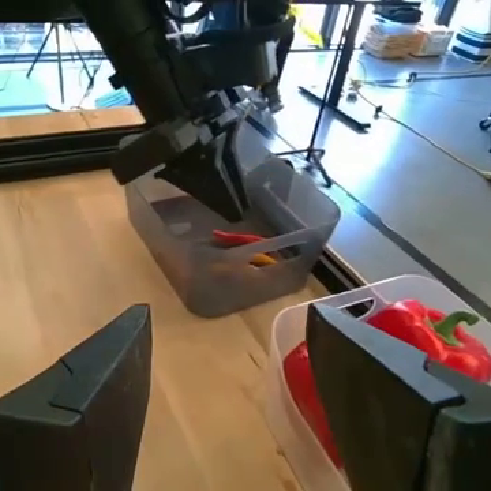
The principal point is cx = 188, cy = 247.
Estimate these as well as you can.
- State the position of the small red pepper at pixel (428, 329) relative to the fingertips of the gripper as x, y, z values in metres, with the camera axes being x forward, y right, z up.
= (0.155, 0.129, -0.031)
